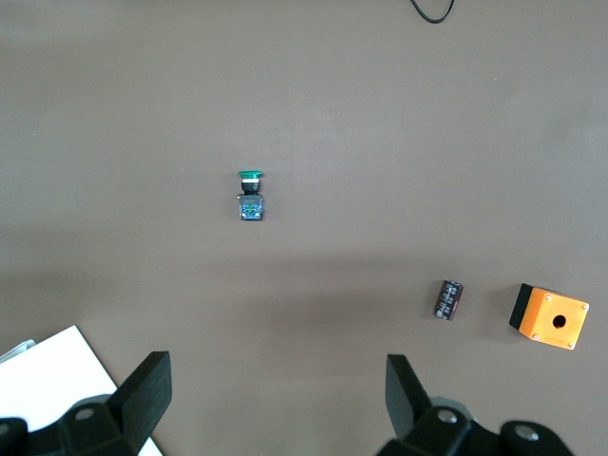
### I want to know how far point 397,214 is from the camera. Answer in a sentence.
Point 397,214 sits 614 millimeters from the camera.

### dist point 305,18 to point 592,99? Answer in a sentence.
The segment joining point 305,18 and point 592,99 has a length of 480 millimeters.

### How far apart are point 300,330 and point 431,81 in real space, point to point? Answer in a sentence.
distance from point 300,330 to point 431,81 is roughly 468 millimeters

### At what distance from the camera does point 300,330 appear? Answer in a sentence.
Looking through the camera, point 300,330 is about 638 millimeters away.

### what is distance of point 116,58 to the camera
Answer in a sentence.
Looking through the camera, point 116,58 is about 595 millimeters away.

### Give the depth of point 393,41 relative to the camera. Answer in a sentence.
From the lens, point 393,41 is about 585 millimeters away.

